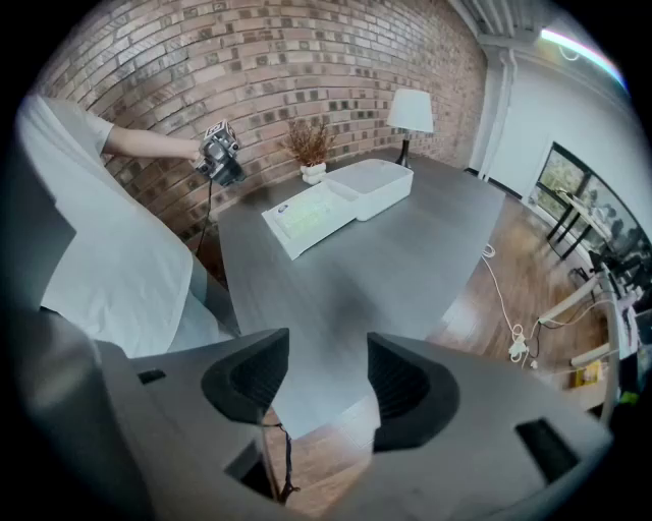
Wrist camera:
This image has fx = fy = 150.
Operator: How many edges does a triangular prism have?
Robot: A triangular prism has nine edges.
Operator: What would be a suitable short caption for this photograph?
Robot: Open white box on a grey table
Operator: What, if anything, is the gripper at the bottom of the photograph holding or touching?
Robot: The gripper is not holding or touching anything, as its jaws are open and empty.
Operator: How far into the scene is the point at (228,344), counting from the camera (m)?
Robot: Depth: 0.066 m.
Operator: Work out how far the point at (413,139) is from the camera's viewpoint. Use m.
Robot: It's roughly 0.979 m from the lens.
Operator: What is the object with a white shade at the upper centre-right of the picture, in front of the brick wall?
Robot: A lamp
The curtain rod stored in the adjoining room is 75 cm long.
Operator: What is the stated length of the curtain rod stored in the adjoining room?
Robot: The curtain rod is stated to be 75 cm long.
